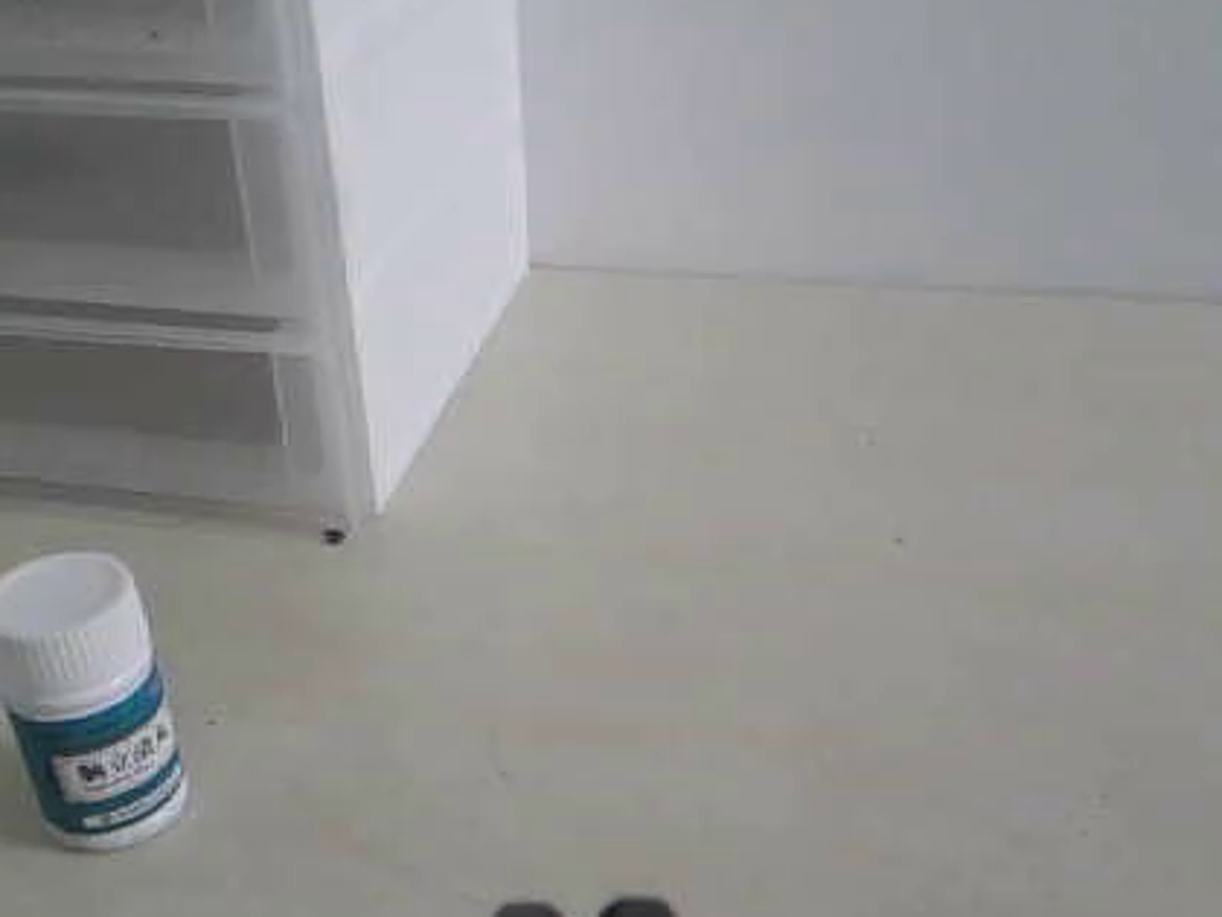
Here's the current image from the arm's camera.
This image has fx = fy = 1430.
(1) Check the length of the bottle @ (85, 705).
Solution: 7.7 centimetres
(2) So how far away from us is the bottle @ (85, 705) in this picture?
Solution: 34.7 centimetres
